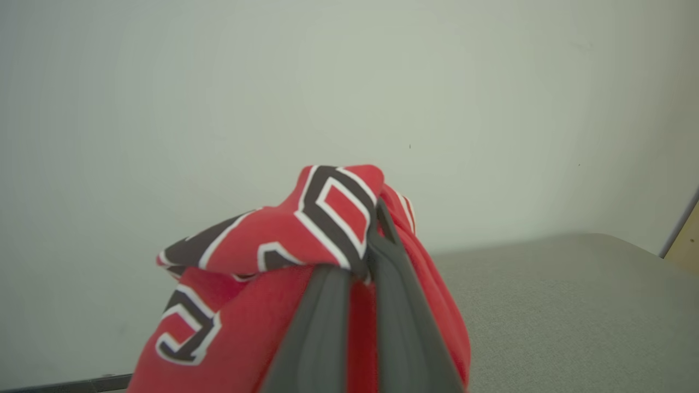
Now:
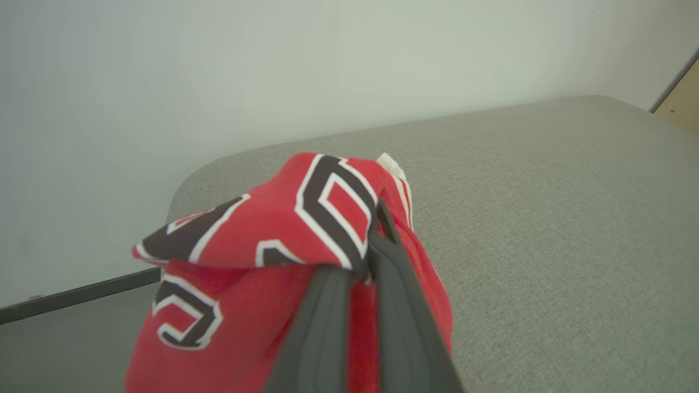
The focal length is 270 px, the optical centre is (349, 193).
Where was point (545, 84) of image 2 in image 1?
[530, 233]
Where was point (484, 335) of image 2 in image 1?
out of view
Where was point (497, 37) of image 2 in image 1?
[479, 205]
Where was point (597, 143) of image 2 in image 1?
[570, 289]
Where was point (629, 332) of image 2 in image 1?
out of view
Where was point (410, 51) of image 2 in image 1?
[414, 214]
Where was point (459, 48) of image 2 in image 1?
[450, 212]
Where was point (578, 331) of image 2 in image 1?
out of view
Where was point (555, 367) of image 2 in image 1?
out of view
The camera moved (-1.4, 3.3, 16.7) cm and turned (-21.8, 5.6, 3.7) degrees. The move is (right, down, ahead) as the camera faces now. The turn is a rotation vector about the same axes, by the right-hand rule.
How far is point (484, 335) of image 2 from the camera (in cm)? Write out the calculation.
Same point in image 1: out of view, so can't triangulate
Estimated depth: about 21.7 cm
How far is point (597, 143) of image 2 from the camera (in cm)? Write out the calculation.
Same point in image 1: (570, 289)
Lens distortion: too large to triangulate
Estimated depth: about 43.0 cm
